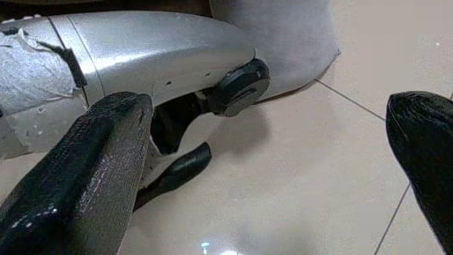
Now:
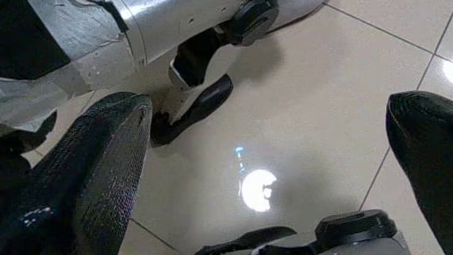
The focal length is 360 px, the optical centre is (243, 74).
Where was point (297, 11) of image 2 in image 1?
[288, 85]
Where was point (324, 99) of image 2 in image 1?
[310, 182]
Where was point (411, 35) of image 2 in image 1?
hidden
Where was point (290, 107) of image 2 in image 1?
[271, 187]
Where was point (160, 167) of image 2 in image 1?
hidden
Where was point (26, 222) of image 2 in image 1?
on the gripper
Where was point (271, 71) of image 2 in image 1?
[254, 144]
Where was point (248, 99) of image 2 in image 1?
[226, 172]
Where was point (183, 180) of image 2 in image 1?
out of view
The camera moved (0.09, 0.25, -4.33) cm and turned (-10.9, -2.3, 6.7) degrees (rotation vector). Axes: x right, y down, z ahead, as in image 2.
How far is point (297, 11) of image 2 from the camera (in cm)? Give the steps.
In image 1: (288, 85)
Lens distortion: small
Corrected for the turn = (288, 85) rotated by (10.9, 2.3, -6.7) degrees = (300, 10)
Disparity in x = 300 - 297 = 3 px, too small to triangulate
Depth ≈ 70.1 cm
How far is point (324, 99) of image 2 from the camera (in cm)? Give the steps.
In image 1: (310, 182)
Lens distortion: small
Corrected for the turn = (310, 182) rotated by (10.9, 2.3, -6.7) degrees = (330, 102)
Disparity in x = 330 - 324 = 6 px, too small to triangulate
Depth ≈ 68.3 cm
